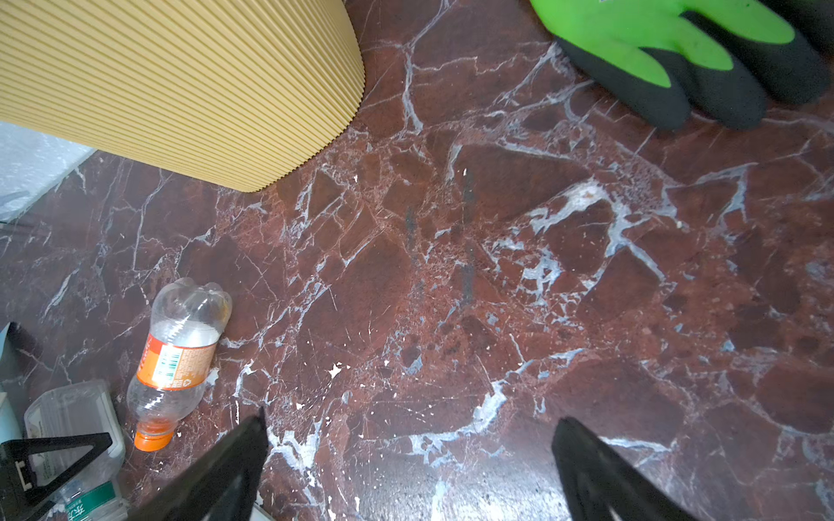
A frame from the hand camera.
the green glove gripper-relative location - right: 16.2 cm, then up: 11.4 cm, then forward: 14.8 cm
axial distance tip to the orange-label bottle - 14.2 cm
the yellow bin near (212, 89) up/down offset (gripper frame) - up: 9.6 cm
